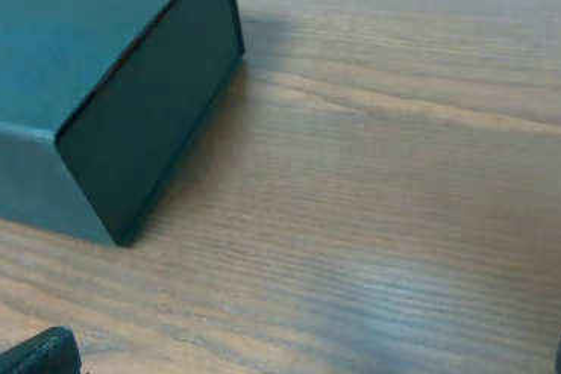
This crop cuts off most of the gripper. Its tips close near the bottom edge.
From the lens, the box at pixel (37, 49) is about 9.3 inches away.
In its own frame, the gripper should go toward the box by 5.2 inches left and 1.3 inches up.
